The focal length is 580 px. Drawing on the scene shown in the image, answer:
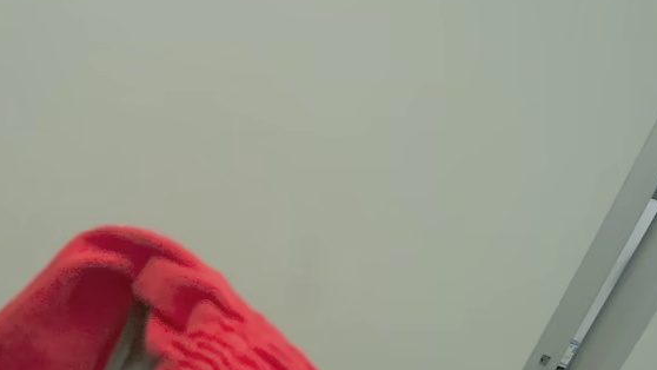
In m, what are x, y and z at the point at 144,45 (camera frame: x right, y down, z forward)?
(-0.167, -0.131, 0.523)

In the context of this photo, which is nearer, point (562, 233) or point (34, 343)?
point (34, 343)

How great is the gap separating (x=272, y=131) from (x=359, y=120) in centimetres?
7.9

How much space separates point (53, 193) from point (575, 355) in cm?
54.7

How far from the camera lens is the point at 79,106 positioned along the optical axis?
0.53 m

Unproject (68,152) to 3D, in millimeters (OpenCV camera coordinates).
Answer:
(-252, -35, 536)

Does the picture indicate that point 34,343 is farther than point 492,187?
No

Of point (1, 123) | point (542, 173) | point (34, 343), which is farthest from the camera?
point (542, 173)

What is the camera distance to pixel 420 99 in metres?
0.57

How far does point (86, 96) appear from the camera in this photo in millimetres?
527

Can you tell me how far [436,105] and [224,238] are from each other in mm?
229

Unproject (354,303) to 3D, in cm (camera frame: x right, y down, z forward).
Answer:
(2.6, 12.0, 60.2)

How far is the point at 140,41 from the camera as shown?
0.52m

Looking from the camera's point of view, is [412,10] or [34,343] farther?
[412,10]

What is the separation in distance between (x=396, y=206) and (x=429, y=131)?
75 mm

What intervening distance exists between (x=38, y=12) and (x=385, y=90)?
0.33 m

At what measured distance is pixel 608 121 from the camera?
593 mm

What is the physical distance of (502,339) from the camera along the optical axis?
62.7 cm

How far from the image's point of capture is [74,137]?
53.4 cm

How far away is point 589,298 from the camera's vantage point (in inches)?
24.98

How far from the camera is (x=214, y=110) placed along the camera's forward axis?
546 millimetres

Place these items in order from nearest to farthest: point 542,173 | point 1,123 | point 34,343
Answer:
point 34,343 < point 1,123 < point 542,173

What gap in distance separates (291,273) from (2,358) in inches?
19.80
